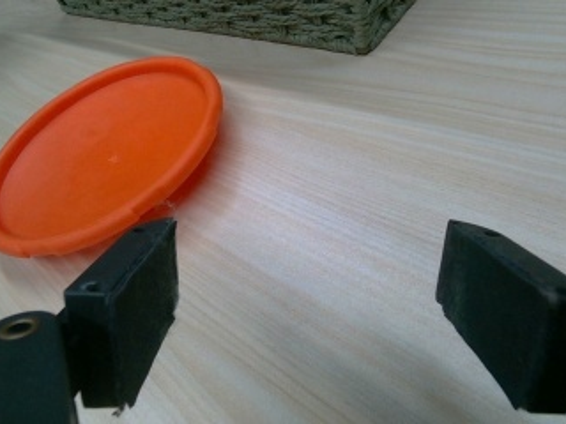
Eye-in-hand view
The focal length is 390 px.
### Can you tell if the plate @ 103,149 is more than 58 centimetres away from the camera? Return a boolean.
false

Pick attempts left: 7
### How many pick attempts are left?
There are 7 pick attempts left.

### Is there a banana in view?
No, there isn't a banana in view.

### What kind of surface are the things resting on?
They are on a pale surface with a wood-grain look.

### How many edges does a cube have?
Twelve edges

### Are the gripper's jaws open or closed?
Open

